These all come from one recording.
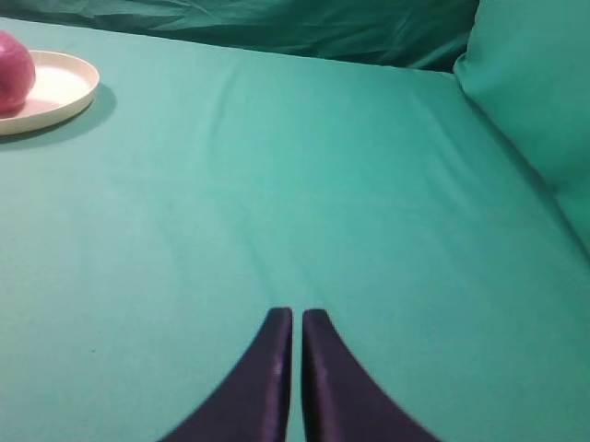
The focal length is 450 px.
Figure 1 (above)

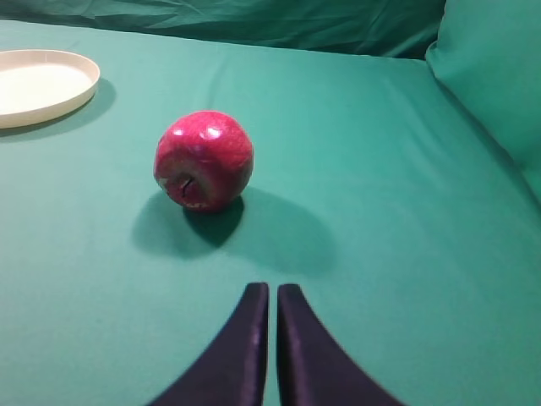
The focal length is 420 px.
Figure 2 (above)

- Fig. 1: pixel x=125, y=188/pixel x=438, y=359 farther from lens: pixel x=125, y=188
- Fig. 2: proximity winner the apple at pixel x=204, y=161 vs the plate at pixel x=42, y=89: the apple
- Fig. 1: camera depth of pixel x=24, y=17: 71.7cm
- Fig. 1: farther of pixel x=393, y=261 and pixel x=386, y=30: pixel x=386, y=30
